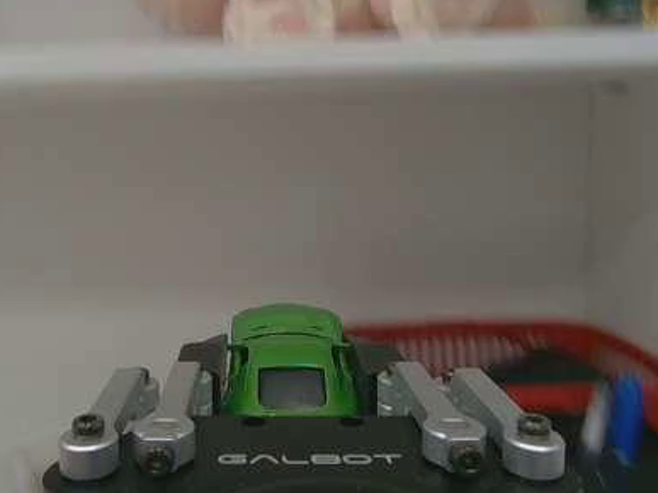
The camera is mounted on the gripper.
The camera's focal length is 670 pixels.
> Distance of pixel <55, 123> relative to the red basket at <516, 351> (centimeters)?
47.3 cm
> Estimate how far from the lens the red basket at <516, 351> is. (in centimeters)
64.1 cm
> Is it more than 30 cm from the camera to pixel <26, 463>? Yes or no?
yes
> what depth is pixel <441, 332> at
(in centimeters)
63.0 cm
